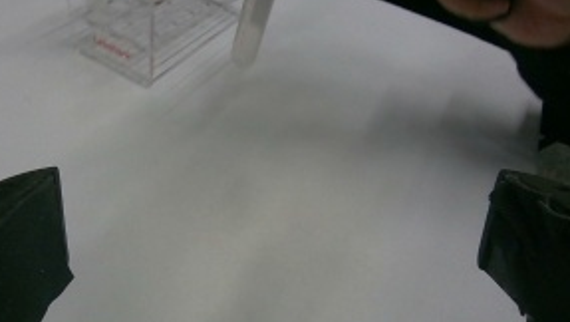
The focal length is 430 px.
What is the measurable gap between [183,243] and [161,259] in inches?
0.64

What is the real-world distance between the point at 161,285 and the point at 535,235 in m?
0.188

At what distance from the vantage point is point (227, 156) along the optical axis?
0.301m

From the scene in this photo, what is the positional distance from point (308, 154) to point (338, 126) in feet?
0.147

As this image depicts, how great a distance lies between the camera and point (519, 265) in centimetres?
8.2

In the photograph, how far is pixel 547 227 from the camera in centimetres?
7.7

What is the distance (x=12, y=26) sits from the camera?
0.341 m

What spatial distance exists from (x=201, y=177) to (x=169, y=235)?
50 millimetres

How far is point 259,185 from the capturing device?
0.947 feet

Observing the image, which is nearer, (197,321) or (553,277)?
(553,277)

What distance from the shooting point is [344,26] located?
0.467 m

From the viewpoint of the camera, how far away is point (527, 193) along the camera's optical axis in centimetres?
8.0

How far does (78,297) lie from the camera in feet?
0.679

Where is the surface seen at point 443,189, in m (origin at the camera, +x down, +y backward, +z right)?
(0.021, -0.329, 0.114)

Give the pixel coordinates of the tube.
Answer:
[255, 4]

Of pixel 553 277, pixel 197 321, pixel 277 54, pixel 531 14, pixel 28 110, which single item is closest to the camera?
pixel 553 277

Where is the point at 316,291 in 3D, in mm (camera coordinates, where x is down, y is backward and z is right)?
(73, -245, 17)

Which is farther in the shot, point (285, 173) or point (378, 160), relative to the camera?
point (378, 160)
